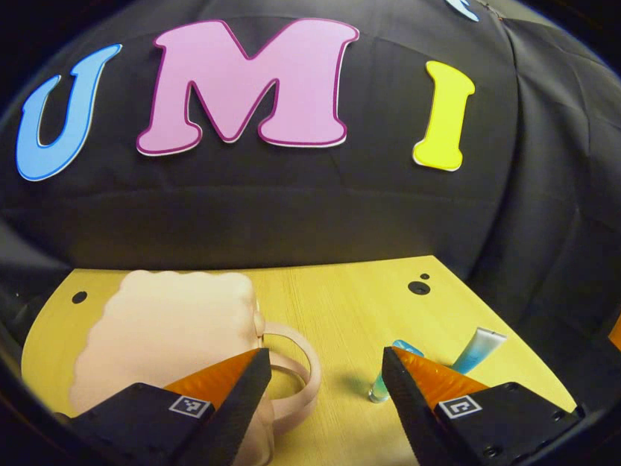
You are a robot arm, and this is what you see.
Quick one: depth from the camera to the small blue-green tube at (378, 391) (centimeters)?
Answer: 24.8 centimeters
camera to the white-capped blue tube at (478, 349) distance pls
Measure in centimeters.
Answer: 23.4 centimeters
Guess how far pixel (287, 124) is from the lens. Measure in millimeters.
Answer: 355 millimeters
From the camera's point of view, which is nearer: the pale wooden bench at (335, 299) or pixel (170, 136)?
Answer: Pixel (170, 136)
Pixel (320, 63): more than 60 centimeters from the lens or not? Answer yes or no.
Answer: No
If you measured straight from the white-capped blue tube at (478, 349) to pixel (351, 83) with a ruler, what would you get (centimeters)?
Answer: 52.0 centimeters
